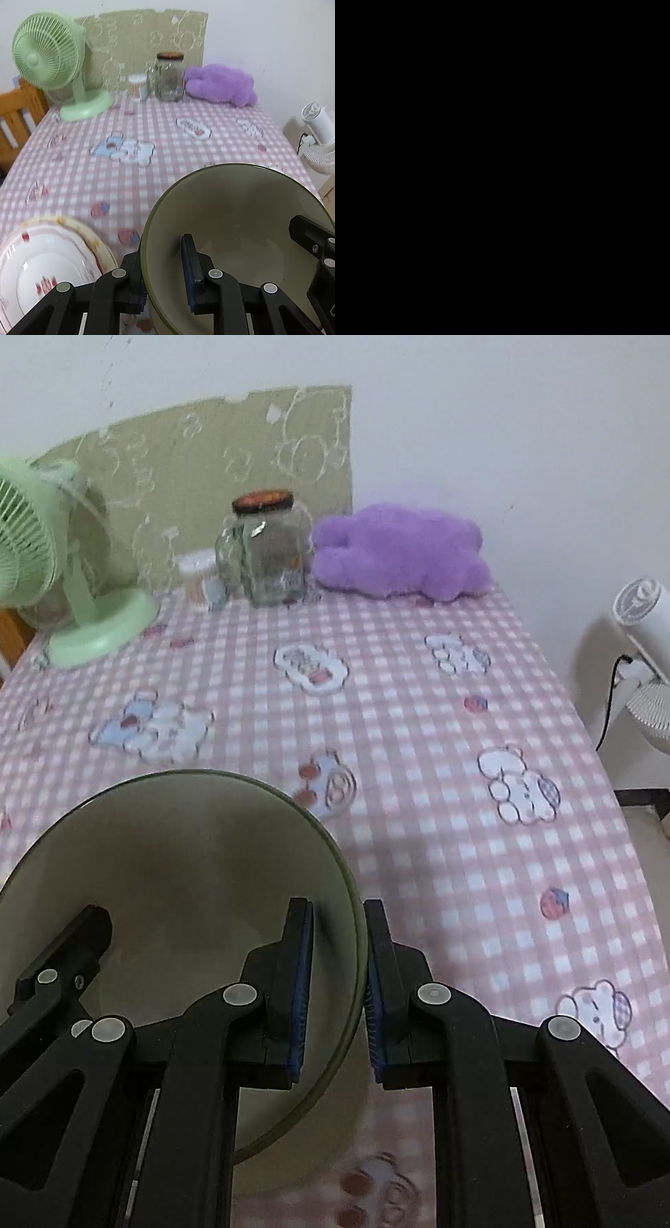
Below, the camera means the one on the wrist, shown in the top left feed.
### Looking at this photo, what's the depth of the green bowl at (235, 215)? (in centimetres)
approximately 14 cm

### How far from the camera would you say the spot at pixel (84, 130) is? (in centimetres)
approximately 41 cm

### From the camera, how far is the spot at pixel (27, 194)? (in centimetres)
approximately 28 cm

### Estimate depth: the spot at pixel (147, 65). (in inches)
approximately 20 in

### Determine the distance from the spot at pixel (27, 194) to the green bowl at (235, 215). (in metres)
approximately 0.36 m

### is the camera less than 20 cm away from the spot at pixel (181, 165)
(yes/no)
no

